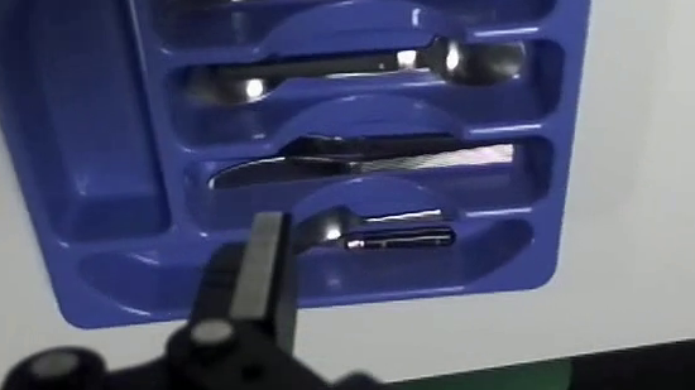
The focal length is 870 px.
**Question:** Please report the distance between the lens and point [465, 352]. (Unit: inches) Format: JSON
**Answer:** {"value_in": 28.3}

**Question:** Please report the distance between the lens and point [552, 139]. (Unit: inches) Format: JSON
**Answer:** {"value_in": 21.3}

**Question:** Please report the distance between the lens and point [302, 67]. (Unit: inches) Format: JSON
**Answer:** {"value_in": 20.9}

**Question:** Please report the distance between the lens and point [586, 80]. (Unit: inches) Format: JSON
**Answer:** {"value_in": 22.2}

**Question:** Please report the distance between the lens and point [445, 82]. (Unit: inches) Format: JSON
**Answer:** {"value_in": 21.6}

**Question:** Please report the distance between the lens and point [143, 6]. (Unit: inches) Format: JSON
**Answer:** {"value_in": 18.5}

